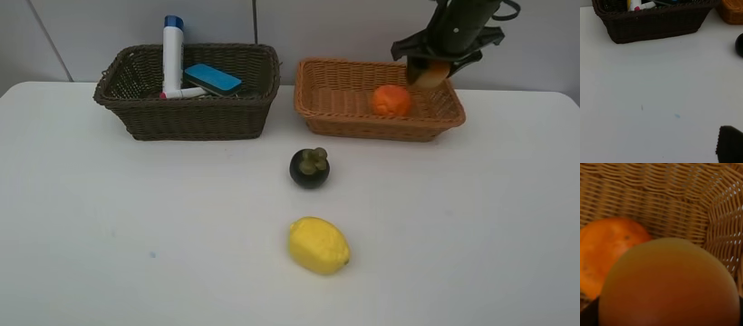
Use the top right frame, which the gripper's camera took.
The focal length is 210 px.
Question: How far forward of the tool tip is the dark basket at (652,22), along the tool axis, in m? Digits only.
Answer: 0.412

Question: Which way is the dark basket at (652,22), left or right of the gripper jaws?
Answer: right

